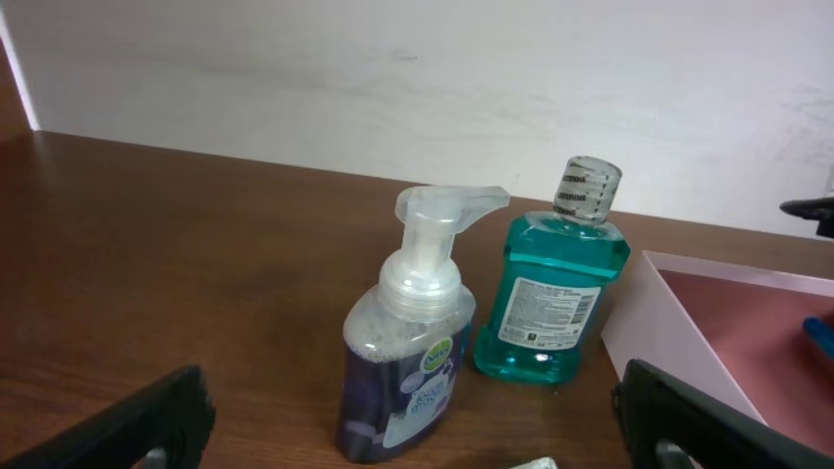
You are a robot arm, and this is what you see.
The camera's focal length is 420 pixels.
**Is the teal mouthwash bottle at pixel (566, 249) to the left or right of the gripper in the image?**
right

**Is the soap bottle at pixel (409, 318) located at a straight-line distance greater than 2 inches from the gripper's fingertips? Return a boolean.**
true

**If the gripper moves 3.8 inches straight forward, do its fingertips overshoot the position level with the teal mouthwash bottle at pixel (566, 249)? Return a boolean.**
false

